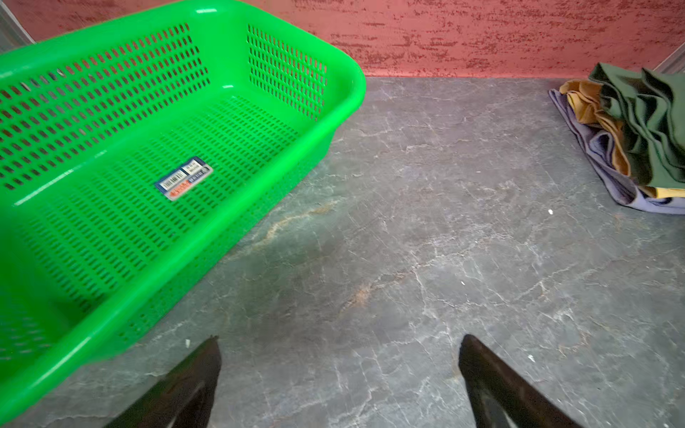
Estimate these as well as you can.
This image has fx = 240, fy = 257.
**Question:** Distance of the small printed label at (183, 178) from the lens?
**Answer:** About 27.5 centimeters

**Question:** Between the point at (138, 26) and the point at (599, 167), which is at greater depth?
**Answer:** The point at (599, 167)

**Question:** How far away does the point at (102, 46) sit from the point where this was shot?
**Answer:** About 24.8 centimeters

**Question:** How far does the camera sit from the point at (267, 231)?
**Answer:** About 26.1 centimeters

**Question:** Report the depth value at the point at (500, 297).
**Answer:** About 24.9 centimeters

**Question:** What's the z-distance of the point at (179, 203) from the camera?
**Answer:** About 25.9 centimeters

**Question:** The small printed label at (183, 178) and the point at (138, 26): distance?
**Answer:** About 16.1 centimeters

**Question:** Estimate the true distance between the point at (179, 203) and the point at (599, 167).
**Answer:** About 57.2 centimeters

